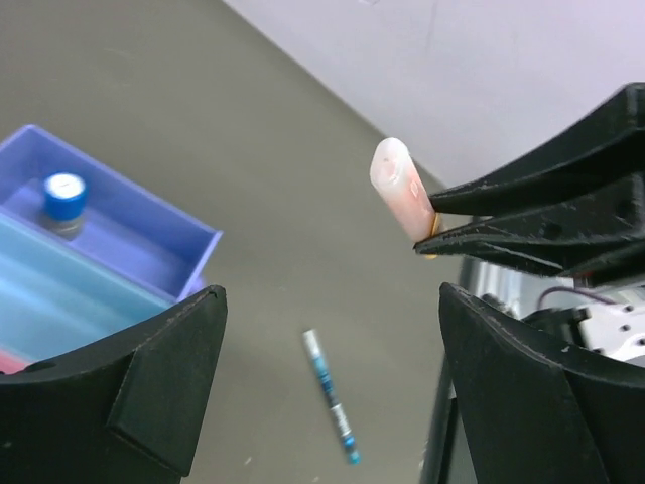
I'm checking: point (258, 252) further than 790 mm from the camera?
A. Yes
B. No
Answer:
B.
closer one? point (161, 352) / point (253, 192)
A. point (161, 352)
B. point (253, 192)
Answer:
A.
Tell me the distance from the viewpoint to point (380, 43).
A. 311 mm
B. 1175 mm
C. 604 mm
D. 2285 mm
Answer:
C.
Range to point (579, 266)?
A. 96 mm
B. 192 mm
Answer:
B.
